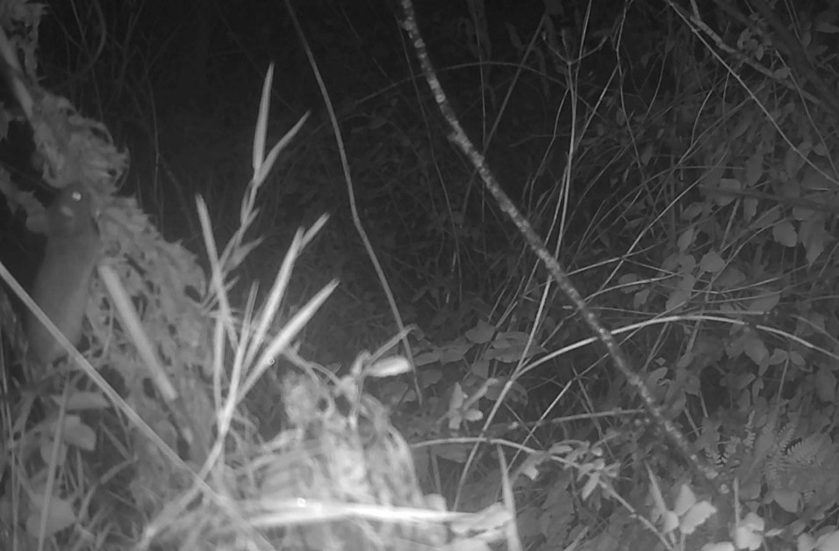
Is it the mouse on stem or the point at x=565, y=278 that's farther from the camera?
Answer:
the point at x=565, y=278
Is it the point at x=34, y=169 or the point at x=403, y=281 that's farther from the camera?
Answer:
the point at x=403, y=281
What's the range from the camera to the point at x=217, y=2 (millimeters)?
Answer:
approximately 605 millimetres
